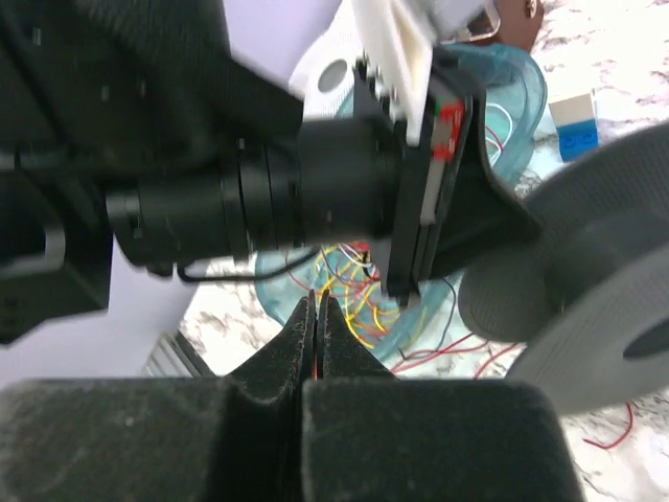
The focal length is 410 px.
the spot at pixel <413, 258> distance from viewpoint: 0.18 meters
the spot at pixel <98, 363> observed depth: 0.73 meters
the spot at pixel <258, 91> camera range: 0.13 meters
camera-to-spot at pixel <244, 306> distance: 0.66 meters
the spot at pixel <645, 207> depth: 0.21 meters
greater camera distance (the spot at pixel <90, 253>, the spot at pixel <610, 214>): the spot at pixel <610, 214>
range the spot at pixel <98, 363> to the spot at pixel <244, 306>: 0.31 meters
